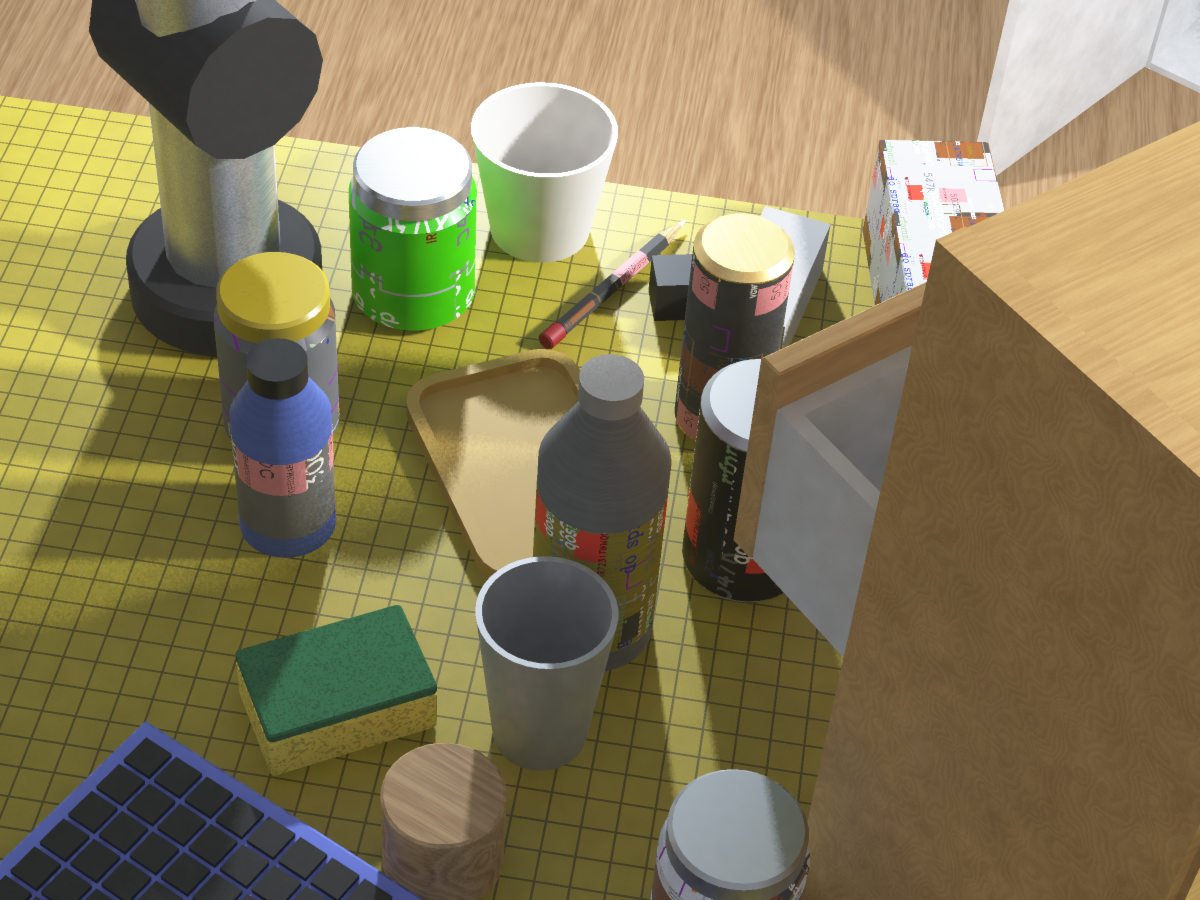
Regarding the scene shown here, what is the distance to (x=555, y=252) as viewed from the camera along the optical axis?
135.8cm

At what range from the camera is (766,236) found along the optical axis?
1191mm

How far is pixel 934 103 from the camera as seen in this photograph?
265.2 centimetres

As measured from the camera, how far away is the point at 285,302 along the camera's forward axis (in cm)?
118.0

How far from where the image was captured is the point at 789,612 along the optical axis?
1194 mm

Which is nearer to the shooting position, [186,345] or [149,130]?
[186,345]

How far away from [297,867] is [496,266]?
43.7 cm

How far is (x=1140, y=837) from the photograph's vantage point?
2.659ft

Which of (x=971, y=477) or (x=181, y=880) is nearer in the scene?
(x=971, y=477)

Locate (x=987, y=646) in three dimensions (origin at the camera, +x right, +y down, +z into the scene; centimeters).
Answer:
(14.4, 7.3, 84.6)

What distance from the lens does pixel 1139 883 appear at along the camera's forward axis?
823 mm

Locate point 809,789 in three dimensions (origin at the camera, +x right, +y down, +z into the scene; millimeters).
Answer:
(103, 167, 1119)

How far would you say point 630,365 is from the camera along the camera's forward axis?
3.457 ft

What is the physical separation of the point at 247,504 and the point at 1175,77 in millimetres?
1813

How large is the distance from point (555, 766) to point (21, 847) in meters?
0.26

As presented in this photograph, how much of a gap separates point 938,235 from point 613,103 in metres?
1.37

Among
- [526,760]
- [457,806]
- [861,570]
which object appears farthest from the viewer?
[526,760]
